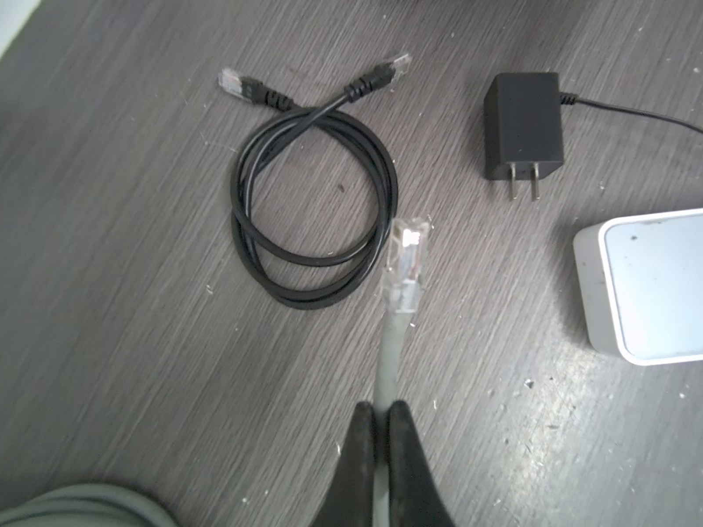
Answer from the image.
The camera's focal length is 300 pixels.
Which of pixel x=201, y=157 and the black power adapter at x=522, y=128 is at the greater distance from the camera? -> pixel x=201, y=157
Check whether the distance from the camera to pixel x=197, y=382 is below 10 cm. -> No
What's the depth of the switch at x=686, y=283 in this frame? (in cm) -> Depth: 13.3 cm.
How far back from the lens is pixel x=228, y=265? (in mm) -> Looks like 191 mm.
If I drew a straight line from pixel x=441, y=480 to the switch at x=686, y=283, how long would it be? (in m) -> 0.160 m
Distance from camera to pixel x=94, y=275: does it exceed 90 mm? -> Yes
